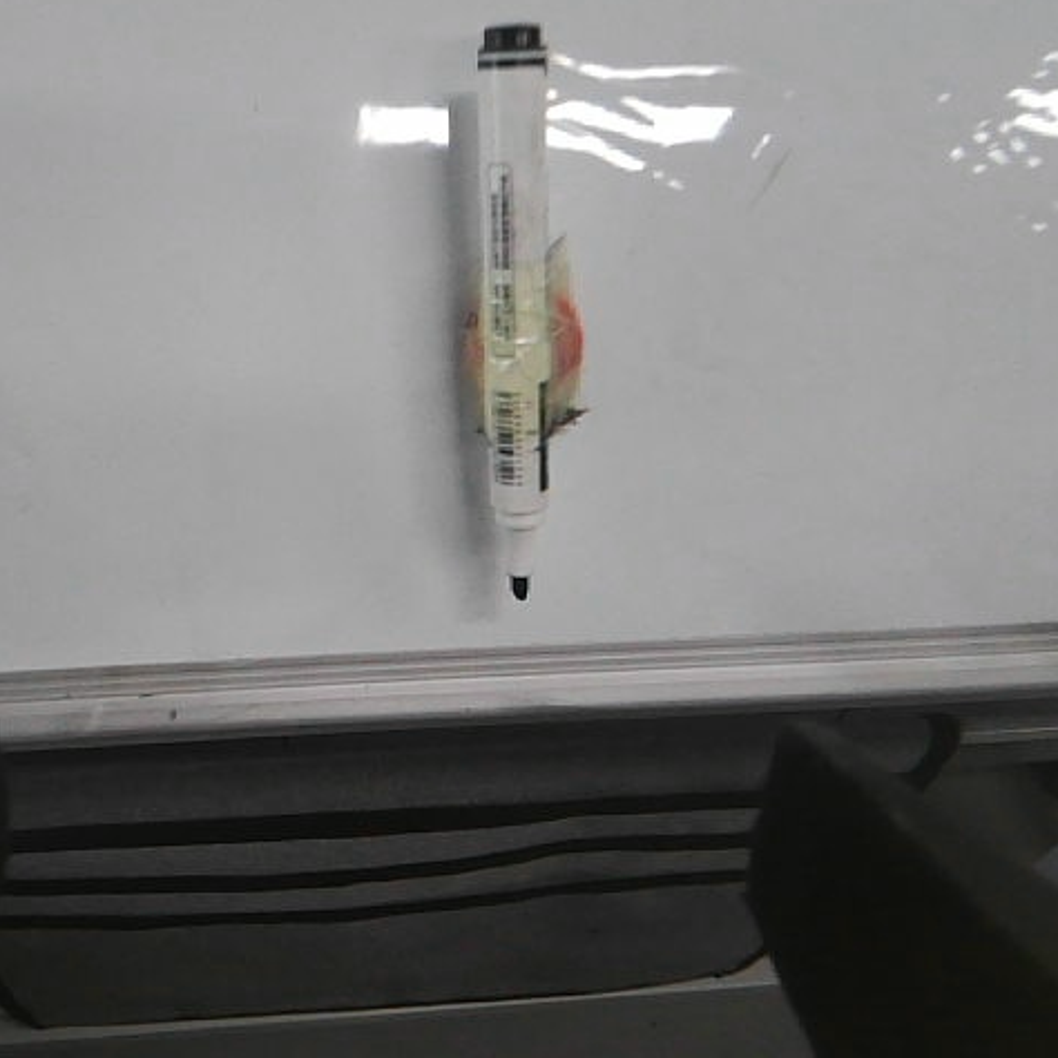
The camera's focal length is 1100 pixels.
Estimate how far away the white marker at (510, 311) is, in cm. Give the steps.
Real size ≈ 1.5 cm
Opposite edges: (480, 312), (547, 311)
Size in pixels = sqrt((547 - 480)^2 + (312 - 311)^2) = 67 px
Distance = focal length * real size / size in pixels = 1100 * 1.5 / 67 = 24.6 cm
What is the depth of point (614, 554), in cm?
30.0
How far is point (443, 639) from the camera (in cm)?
30.3
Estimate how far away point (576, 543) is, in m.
0.298
